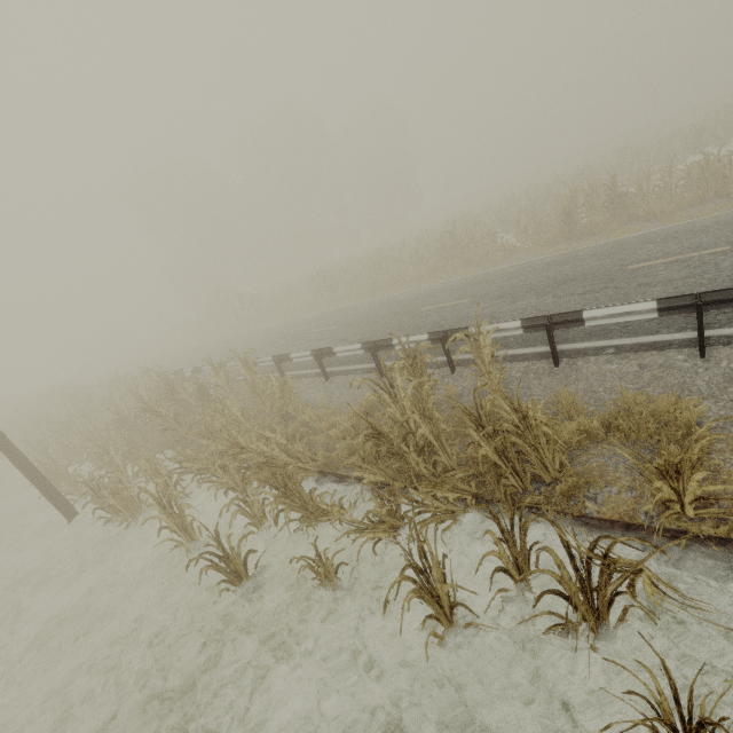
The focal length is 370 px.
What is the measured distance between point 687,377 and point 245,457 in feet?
23.0

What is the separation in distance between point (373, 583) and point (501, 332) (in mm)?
5001

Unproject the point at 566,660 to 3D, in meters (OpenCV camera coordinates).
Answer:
(1.95, 2.87, 3.58)

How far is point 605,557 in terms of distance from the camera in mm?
2924

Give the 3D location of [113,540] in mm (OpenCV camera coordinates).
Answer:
(-6035, 4146, 8758)

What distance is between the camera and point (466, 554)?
483 cm

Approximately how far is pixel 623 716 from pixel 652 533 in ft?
5.28

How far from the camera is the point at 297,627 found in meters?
5.00

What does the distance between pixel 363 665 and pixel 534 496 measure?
284cm

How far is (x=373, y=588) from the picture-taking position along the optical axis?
16.7 feet

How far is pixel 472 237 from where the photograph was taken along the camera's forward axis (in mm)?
16766

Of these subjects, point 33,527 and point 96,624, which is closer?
point 96,624

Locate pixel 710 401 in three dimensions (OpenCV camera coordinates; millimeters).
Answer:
(4387, 445, 4672)

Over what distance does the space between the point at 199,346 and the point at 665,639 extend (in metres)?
28.0

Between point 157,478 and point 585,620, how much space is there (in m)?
7.95

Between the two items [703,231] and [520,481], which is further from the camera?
[703,231]

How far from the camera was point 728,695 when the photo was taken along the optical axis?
2.98m

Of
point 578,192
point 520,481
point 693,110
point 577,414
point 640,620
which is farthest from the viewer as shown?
point 693,110

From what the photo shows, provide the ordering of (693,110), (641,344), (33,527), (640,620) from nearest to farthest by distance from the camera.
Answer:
(640,620) → (641,344) → (33,527) → (693,110)

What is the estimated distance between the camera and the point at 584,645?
3.62 meters

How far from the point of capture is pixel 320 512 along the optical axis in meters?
5.44

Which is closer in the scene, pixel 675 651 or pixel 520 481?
pixel 675 651
